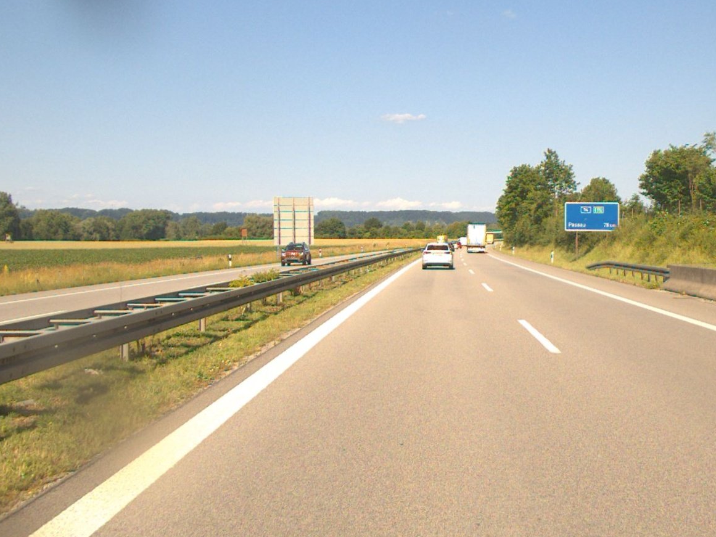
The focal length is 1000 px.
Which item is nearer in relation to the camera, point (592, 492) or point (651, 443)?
point (592, 492)

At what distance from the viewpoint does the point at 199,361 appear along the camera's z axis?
12322 millimetres

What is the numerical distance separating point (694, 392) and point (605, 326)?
8.20m

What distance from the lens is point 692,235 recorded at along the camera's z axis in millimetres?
48617

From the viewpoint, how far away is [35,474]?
21.5ft

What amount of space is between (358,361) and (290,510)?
6975mm

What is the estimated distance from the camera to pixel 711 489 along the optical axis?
6098 millimetres

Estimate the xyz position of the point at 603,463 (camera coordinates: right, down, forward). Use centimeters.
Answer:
(170, 130, 682)

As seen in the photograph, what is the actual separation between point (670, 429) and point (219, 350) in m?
6.98

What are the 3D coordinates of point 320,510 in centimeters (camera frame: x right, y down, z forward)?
(-21, 131, 577)

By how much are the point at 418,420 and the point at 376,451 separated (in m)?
1.25

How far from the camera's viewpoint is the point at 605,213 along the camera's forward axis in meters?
72.4

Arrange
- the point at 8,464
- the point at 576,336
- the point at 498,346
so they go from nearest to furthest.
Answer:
the point at 8,464 < the point at 498,346 < the point at 576,336

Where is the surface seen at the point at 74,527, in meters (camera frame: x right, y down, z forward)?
(-1.47, 1.29, 5.44)

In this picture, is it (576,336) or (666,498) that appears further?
(576,336)

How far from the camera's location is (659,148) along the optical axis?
6444cm

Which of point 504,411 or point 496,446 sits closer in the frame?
point 496,446

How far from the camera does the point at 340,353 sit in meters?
13.6

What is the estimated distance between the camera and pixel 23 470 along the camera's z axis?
6495 mm

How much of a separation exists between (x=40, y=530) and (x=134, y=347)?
24.0 ft

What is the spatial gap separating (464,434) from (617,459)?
54.2 inches

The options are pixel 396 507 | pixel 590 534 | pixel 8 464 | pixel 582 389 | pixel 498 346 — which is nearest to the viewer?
pixel 590 534

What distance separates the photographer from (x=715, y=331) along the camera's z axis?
1724 cm
